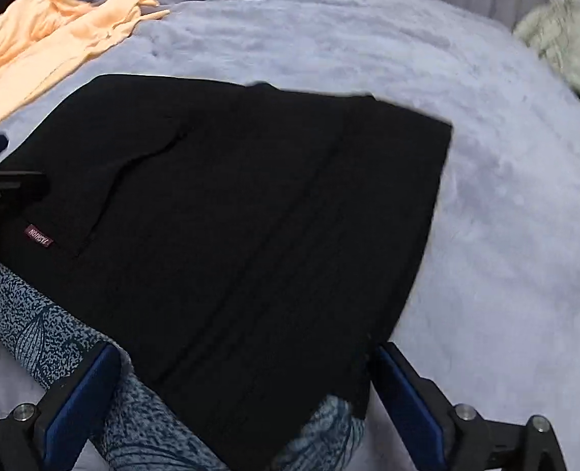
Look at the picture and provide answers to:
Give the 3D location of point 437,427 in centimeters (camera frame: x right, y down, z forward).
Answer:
(4.1, 4.8, 6.4)

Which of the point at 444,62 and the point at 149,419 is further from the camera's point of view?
the point at 444,62

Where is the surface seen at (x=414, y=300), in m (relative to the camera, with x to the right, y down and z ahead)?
(0.062, 0.031, 0.142)

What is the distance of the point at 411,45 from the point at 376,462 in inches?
20.99

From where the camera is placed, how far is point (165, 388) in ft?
0.30

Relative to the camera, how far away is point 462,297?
0.474ft

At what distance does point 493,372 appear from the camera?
12.0cm

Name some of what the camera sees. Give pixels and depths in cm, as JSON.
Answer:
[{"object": "speckled blue-grey garment", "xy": [172, 467], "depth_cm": 7.3}]

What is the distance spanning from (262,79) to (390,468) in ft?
1.05

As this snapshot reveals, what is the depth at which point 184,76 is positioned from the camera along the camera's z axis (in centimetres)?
29.3

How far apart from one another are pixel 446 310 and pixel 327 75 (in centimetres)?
26.1

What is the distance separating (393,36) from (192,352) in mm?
539

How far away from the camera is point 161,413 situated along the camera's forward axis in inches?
3.41

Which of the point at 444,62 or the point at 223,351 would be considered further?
the point at 444,62

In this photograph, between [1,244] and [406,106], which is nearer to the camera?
[1,244]

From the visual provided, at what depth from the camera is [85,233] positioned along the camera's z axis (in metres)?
0.13

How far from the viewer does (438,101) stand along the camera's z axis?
285mm

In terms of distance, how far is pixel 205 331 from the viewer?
107 mm
